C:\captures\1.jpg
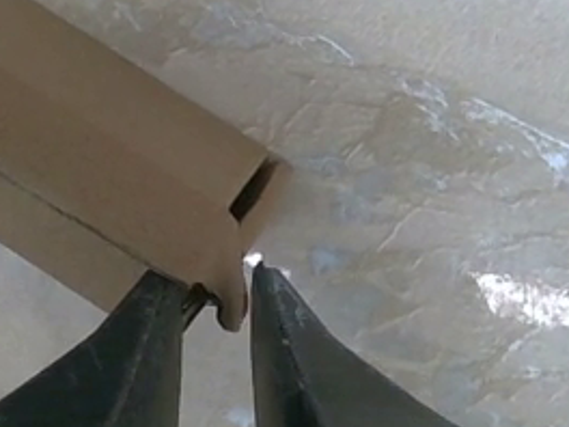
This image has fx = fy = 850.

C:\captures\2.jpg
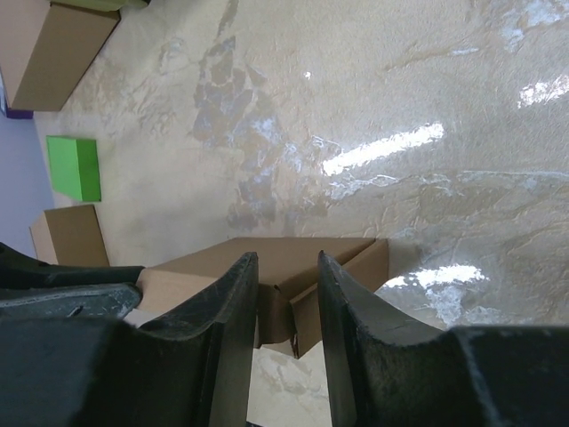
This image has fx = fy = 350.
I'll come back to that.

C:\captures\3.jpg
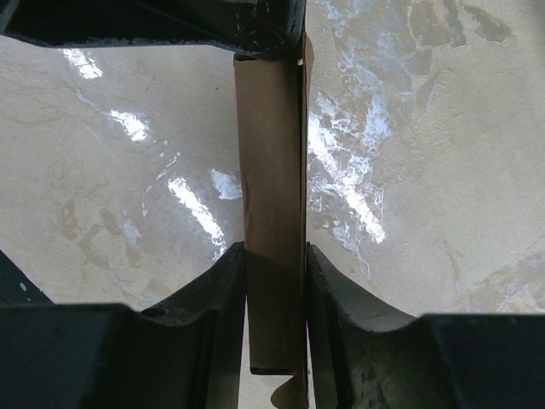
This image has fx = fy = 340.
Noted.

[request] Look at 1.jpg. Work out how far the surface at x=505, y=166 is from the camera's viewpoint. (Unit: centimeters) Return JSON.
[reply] {"answer_cm": 23.1}
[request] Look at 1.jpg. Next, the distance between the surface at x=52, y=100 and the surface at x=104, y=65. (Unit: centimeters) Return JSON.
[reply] {"answer_cm": 7.0}
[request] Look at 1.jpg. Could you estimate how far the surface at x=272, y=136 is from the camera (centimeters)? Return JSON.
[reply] {"answer_cm": 23.5}
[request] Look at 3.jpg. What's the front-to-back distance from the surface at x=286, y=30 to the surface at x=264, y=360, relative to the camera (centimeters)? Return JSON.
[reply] {"answer_cm": 5.2}
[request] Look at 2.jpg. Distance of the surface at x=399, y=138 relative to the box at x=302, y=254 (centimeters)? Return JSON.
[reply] {"answer_cm": 7.9}
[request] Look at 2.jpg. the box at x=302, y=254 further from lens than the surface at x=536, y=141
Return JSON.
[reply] {"answer": true}
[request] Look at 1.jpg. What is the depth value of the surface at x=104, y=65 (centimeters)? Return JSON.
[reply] {"answer_cm": 21.8}
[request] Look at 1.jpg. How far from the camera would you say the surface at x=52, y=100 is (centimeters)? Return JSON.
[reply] {"answer_cm": 15.1}
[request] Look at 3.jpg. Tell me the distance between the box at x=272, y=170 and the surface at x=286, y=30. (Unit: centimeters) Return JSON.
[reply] {"answer_cm": 4.8}
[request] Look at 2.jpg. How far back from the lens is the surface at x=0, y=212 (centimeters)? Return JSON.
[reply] {"answer_cm": 59.7}
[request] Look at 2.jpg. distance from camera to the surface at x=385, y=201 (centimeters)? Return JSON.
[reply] {"answer_cm": 19.4}
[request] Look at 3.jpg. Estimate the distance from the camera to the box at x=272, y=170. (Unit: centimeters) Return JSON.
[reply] {"answer_cm": 12.3}
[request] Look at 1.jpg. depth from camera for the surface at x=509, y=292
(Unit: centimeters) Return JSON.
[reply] {"answer_cm": 23.8}
